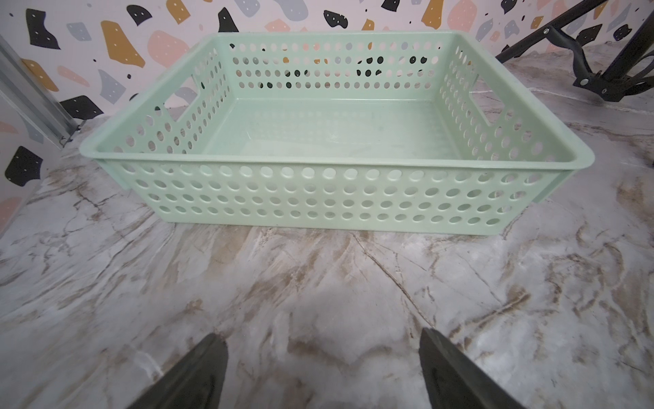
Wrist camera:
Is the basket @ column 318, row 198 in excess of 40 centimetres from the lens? No.
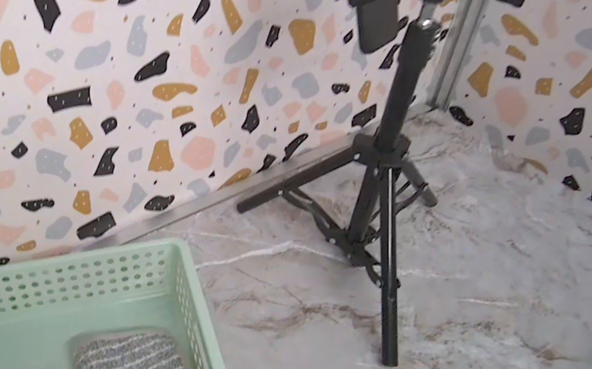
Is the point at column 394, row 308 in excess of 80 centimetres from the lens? No.
